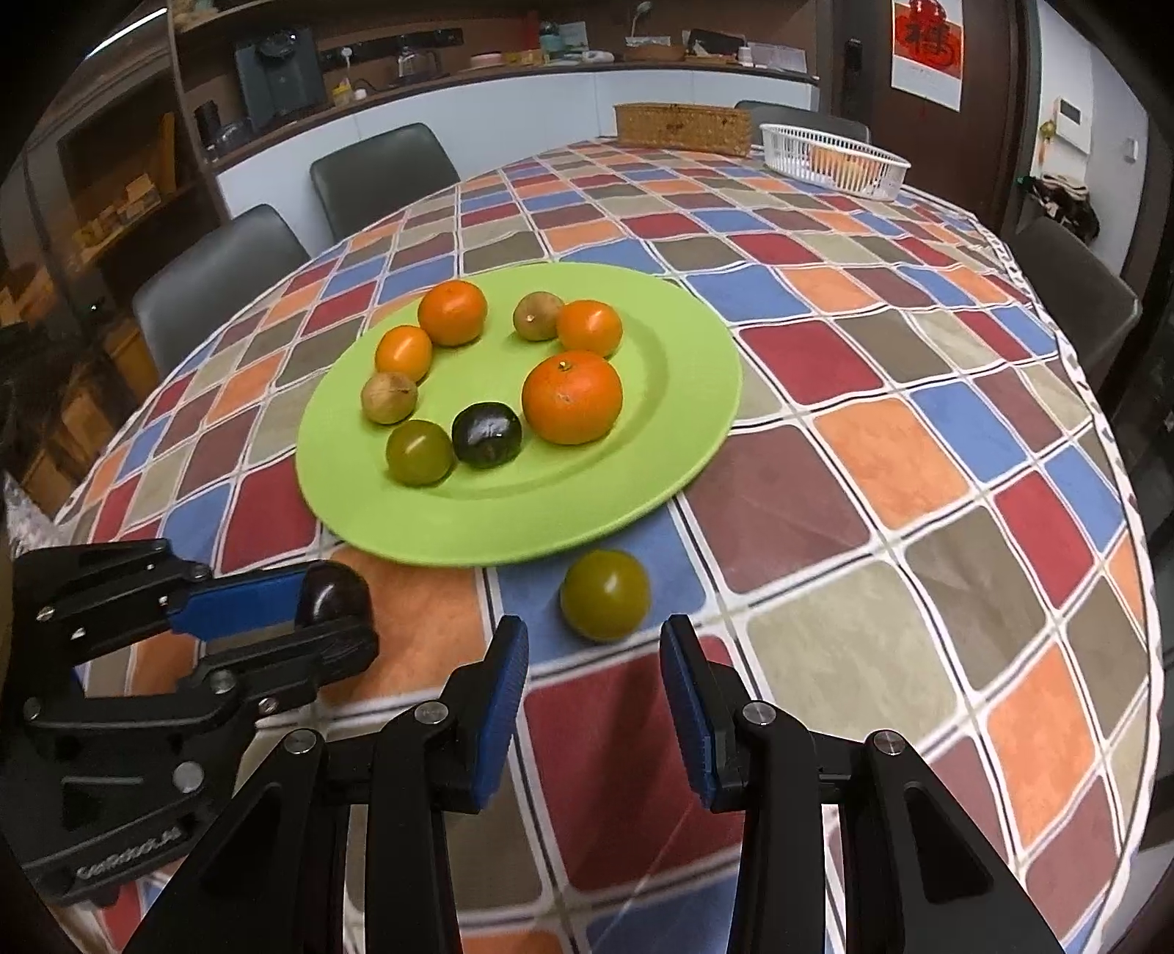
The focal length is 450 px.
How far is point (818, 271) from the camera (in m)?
0.290
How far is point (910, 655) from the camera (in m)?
0.125
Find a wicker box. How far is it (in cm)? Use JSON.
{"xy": [683, 127], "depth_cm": 60.3}
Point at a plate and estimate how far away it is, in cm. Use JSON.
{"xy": [683, 412], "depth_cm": 17.9}
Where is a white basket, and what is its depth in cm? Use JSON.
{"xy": [793, 151], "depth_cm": 48.3}
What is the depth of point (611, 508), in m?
0.149
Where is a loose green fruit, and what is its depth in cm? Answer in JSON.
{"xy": [606, 595], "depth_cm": 12.9}
